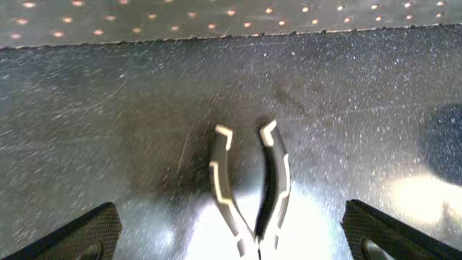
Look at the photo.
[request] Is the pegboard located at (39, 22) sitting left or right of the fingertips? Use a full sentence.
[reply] Aligning the TCP with the pegboard located at (39, 22) requires a shift to the left.
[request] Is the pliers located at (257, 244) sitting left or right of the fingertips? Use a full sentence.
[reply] Aligning the TCP with the pliers located at (257, 244) requires a shift to the right.
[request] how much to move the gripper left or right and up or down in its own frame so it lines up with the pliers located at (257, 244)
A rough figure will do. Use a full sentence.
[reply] The alignment correction needed for the pliers located at (257, 244) in the gripper's own frame is 2 cm to the right and 7 cm down.
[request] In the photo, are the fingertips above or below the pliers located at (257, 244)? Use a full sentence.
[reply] In the photo, the fingertips are above the pliers located at (257, 244).
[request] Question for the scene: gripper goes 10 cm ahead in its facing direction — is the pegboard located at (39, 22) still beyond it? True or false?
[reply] false
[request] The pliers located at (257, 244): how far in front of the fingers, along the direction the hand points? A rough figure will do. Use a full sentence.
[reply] Depth-wise, along the approach, the pliers located at (257, 244) lies in front of the fingers by 4 cm.
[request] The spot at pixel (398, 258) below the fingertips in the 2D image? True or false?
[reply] True.
